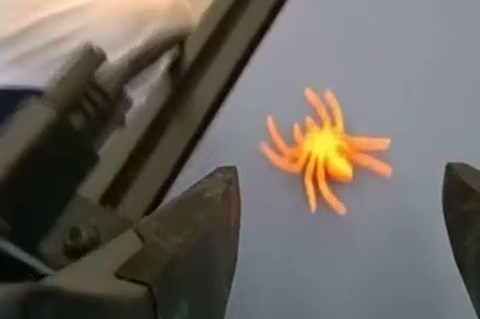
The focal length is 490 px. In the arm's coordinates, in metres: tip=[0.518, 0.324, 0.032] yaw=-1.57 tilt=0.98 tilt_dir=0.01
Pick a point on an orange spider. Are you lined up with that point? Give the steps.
Orange spider: at (325, 152)
Going straight down, the gripper lands at: (335, 229)
Offset right in the picture ≈ -0.002 m
Offset up in the picture ≈ 0.021 m
Picture right, in the arm's axes = (cos(yaw), sin(yaw)) = (cos(-1.57), sin(-1.57)) = (0.001, -1.000)
Picture up, in the arm's axes = (-sin(yaw), cos(yaw)) = (1.000, 0.001)
Move = offset right × picture right + offset up × picture up = -0.002 × (0.001, -1.000) + 0.021 × (1.000, 0.001) = (0.021, 0.002) m
Target = tip + move = (0.518, 0.324) + (0.021, 0.002) = (0.539, 0.326) m
Length of the move = √(0.021² + 0.002²) = 0.021 m
Lined up (within 0.02 m)? 0.021 ≥ 0.02, so no
